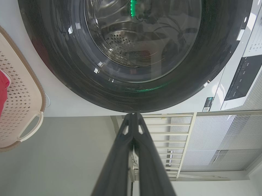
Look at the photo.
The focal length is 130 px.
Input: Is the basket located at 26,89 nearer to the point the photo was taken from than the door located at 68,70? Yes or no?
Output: no
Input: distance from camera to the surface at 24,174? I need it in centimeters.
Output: 52.7 centimeters
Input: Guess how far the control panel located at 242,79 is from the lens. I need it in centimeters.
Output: 36.3 centimeters
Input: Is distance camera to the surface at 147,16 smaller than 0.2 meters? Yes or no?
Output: no
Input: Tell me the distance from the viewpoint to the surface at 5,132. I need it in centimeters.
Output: 38.2 centimeters
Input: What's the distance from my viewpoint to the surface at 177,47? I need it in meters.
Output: 0.364 meters
